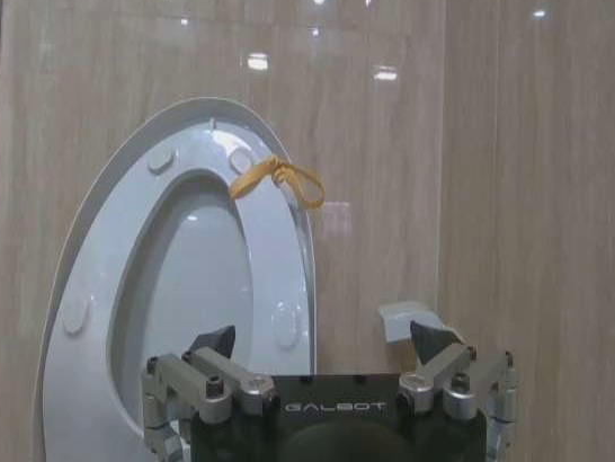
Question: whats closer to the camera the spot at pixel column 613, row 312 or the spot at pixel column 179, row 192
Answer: the spot at pixel column 613, row 312

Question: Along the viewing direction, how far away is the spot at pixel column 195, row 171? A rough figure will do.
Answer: roughly 59 cm

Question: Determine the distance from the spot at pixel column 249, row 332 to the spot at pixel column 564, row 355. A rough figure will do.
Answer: roughly 42 cm

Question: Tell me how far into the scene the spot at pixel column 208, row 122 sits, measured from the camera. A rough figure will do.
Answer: roughly 63 cm

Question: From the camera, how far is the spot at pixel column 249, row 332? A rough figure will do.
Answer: roughly 57 cm

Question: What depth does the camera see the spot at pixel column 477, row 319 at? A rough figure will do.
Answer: roughly 64 cm

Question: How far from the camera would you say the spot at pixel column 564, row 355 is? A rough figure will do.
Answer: roughly 42 cm

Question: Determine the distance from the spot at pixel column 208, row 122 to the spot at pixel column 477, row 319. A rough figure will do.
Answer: roughly 54 cm

